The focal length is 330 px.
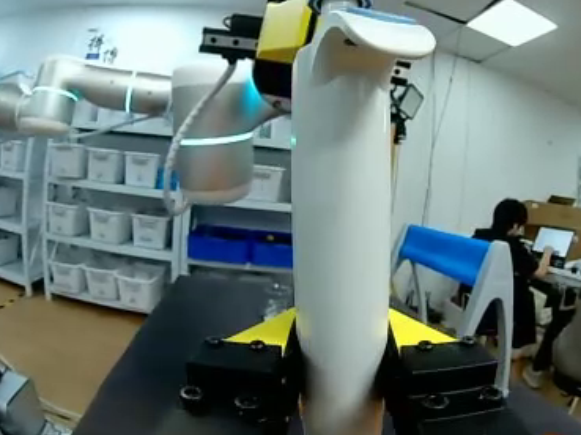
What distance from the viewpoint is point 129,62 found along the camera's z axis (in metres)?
2.52

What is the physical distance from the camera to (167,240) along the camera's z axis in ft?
7.59

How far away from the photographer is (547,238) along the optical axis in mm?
1869

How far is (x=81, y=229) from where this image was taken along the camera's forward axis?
222.0cm

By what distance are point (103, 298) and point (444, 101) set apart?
343.8cm

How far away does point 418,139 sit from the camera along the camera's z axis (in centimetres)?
282.5

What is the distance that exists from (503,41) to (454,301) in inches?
96.19

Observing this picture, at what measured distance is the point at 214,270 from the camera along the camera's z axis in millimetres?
2459

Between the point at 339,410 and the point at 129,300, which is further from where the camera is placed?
the point at 129,300

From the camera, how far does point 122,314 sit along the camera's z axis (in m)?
2.27

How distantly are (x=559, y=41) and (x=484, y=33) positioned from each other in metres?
0.74

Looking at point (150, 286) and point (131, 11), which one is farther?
point (131, 11)

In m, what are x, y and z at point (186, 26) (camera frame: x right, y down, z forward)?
(-1.003, -1.673, 2.540)

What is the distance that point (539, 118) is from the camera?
2.97m

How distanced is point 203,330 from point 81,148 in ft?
6.62

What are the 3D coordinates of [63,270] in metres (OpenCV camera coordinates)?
(-1.745, 0.427, 2.084)

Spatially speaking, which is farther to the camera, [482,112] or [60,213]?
[482,112]

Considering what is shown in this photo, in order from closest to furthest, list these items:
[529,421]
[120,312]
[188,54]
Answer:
1. [529,421]
2. [120,312]
3. [188,54]

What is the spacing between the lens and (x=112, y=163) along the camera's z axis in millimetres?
2110

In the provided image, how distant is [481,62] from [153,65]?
327.6 cm

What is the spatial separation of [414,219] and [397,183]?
375 millimetres

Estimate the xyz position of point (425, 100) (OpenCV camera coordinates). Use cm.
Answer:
(125.6, -110.5, 280.6)

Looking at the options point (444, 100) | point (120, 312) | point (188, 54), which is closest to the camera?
point (120, 312)
